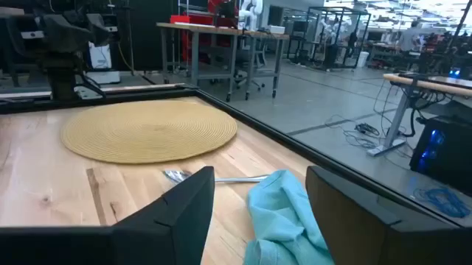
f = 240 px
(1) Could you tell me the side and height adjustment to line the gripper up with the cloth at <289, 243>? Answer in a sentence.
Solution: For the TCP to aim directly at the cloth at <289, 243>, the required in-plane correction is 0.037 metres to the right and 0.112 metres down.
(2) Quick check: fingertips to the cloth at <289, 243>, along the approach axis, how far? Answer in a sentence.
Solution: Projected onto the approach axis, the distance from the fingertips to the cloth at <289, 243> comes to 0.069 metres.
